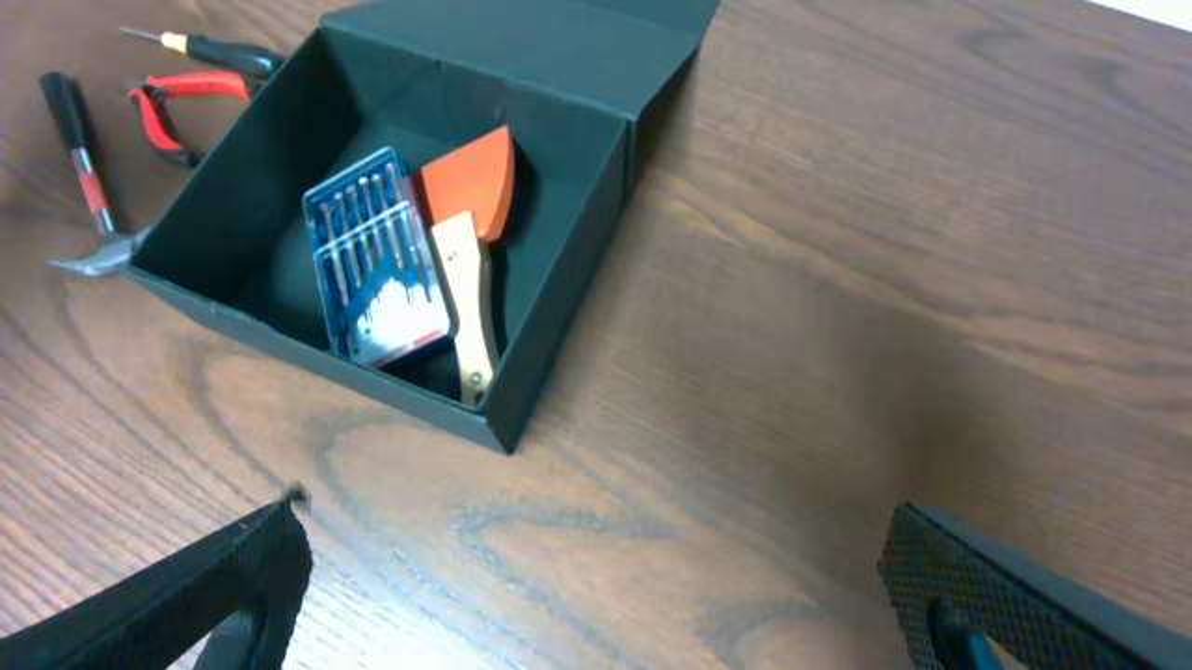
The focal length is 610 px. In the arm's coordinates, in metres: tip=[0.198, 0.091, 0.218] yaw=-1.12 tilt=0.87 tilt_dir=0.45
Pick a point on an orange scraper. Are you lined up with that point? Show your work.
Orange scraper: pixel (470, 175)
Where the gripper would land if lowered vertically: (591, 600)
Offset right in the image ≈ -0.075 m
Offset up in the image ≈ 0.234 m
Image right, in the arm's axes = (cos(yaw), sin(yaw)) = (cos(-1.12), sin(-1.12)) = (0.436, -0.900)
Image up, in the arm's axes = (-sin(yaw), cos(yaw)) = (0.900, 0.436)
Move = offset right × image right + offset up × image up = -0.075 × (0.436, -0.900) + 0.234 × (0.900, 0.436) = (0.178, 0.170) m
Target = tip + move = (0.198, 0.091) + (0.178, 0.170) = (0.376, 0.261) m
Distance to move = √(0.178² + 0.170²) = 0.246 m
Lined up (within 0.02 m)? 0.246 ≥ 0.02, so no
